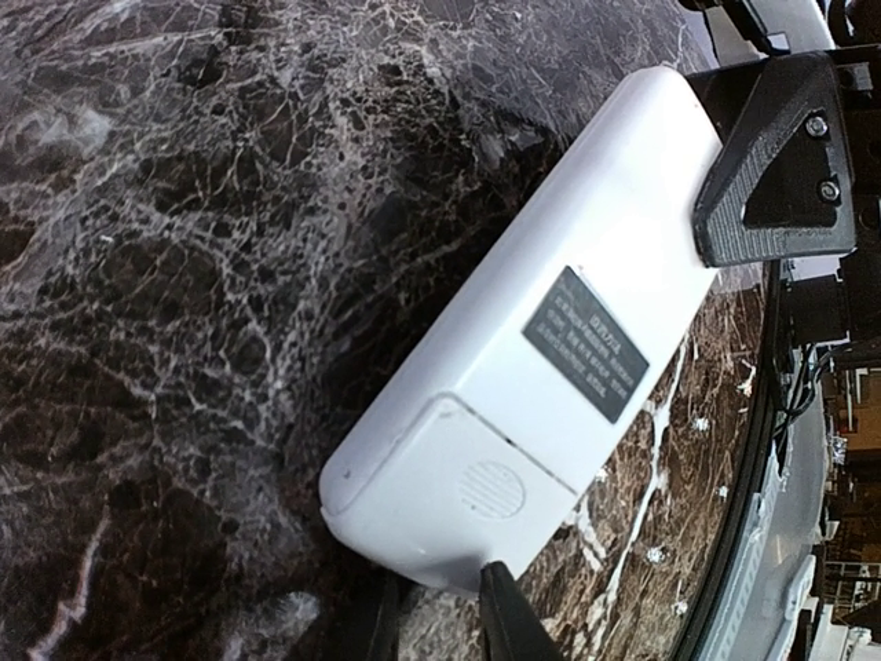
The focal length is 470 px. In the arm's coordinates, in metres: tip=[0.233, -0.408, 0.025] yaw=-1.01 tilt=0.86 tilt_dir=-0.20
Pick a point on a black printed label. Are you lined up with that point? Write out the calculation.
Black printed label: pixel (573, 331)
Going straight down, the gripper lands at: (440, 583)
Offset right in the picture ≈ 0.015 m
Offset up in the picture ≈ 0.053 m
Picture right, in the arm's axes = (cos(yaw), sin(yaw)) = (cos(-1.01), sin(-1.01)) = (0.532, -0.847)
Picture up, in the arm's axes = (-sin(yaw), cos(yaw)) = (0.847, 0.532)
Move = offset right × picture right + offset up × picture up = 0.015 × (0.532, -0.847) + 0.053 × (0.847, 0.532) = (0.053, 0.015) m
Target = tip + move = (0.233, -0.408) + (0.053, 0.015) = (0.286, -0.393) m
Length of the move = √(0.053² + 0.015²) = 0.055 m
Lined up (within 0.02 m)? 0.055 ≥ 0.02, so no
